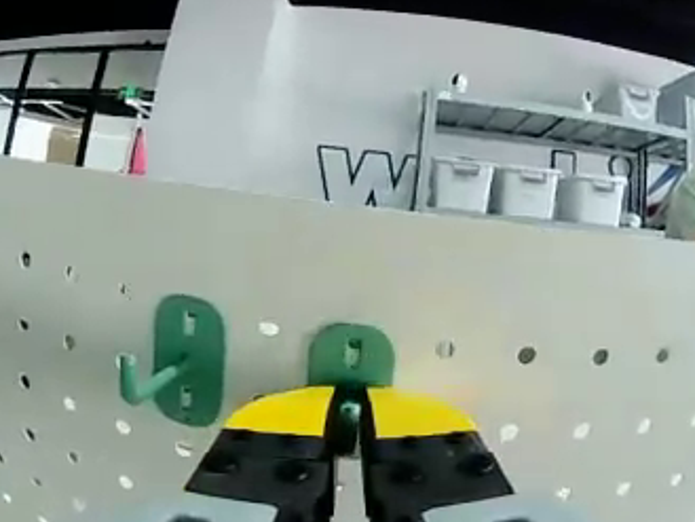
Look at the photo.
From where the camera is, is the spot at x=41, y=396 the more distant one compared to the pegboard at x=655, y=398? Reply YES or NO.
=> YES.
Find the depth of the spot at x=474, y=271.
=> Its depth is about 12.4 cm.
Need to know the nearer one: the green hook at x=351, y=351 or the spot at x=431, y=127.
=> The green hook at x=351, y=351 sits closer.
Tell me the distance between the camera and the spot at x=174, y=100.
=> I'd say 246.7 cm.
what depth is the spot at x=273, y=113 at
=> Roughly 253.8 cm.
How far off is the spot at x=408, y=364 from whoever took this picture?
=> 12.7 cm, roughly.
Give me the range from the camera to the spot at x=87, y=501.
=> Looks like 14.4 cm.
